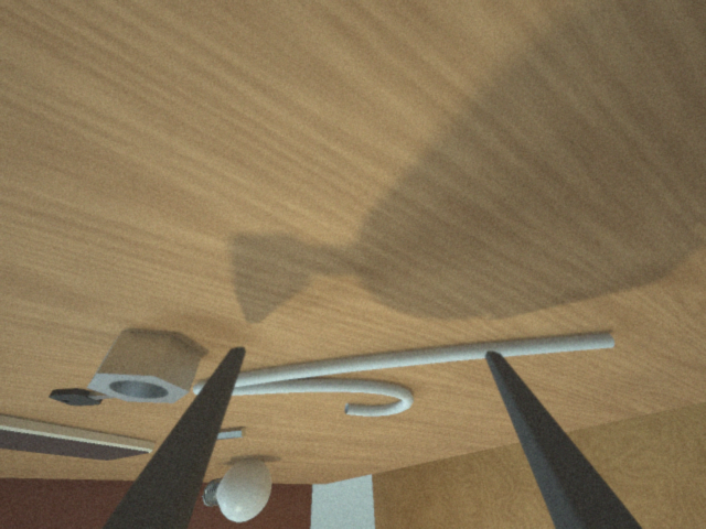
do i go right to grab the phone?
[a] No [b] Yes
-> a
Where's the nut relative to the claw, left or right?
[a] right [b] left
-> b
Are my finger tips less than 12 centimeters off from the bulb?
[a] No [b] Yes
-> a
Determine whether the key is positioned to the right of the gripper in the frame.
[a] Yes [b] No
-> b
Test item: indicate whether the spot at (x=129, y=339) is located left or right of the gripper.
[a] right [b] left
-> b
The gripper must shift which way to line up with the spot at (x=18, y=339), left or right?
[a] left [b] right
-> a
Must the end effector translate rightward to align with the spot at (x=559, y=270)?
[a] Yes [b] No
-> a
